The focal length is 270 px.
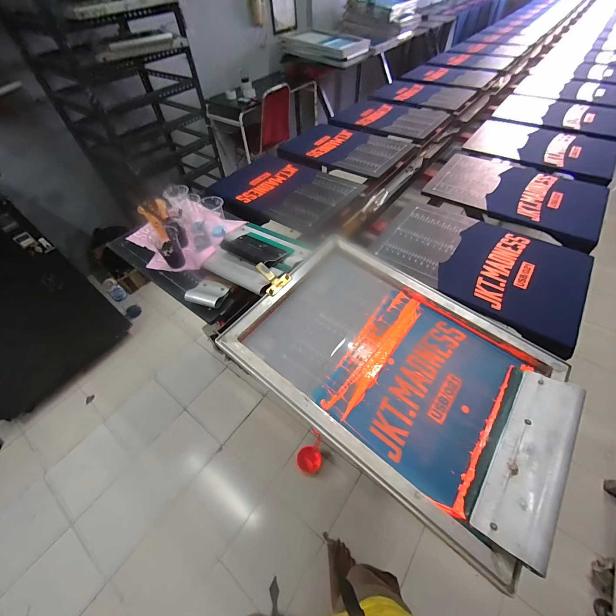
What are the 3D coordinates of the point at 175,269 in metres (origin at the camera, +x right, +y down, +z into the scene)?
(-0.440, -0.126, 0.903)

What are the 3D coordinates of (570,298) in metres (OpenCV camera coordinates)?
(0.708, -0.026, 0.733)

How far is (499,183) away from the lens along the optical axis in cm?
107.3

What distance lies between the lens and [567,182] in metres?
1.047

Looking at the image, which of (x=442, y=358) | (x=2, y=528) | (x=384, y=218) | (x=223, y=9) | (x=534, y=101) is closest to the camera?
(x=442, y=358)

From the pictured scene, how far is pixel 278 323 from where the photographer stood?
72.8 cm

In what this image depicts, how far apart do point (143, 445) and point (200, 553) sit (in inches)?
20.90

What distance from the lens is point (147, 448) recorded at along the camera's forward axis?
1.300m

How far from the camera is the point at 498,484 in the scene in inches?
18.65

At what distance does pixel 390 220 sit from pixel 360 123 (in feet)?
2.930

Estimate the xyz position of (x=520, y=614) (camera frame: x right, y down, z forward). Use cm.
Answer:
(69.3, 100.0, 88.5)

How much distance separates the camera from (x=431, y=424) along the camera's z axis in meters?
0.554

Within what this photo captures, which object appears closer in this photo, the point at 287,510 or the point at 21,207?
the point at 287,510

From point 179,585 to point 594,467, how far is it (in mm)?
1730

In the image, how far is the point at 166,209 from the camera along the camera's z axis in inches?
36.53

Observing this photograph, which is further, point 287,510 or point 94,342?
point 94,342

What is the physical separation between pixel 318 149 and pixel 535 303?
3.757 feet

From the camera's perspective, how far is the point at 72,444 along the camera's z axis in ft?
4.376

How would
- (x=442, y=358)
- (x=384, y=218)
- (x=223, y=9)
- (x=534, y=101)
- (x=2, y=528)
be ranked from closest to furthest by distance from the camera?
(x=442, y=358)
(x=384, y=218)
(x=2, y=528)
(x=534, y=101)
(x=223, y=9)

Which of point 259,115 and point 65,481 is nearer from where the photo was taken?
point 65,481

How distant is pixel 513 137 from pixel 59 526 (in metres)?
2.637

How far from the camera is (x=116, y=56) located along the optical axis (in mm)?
1170

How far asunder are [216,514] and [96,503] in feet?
1.693
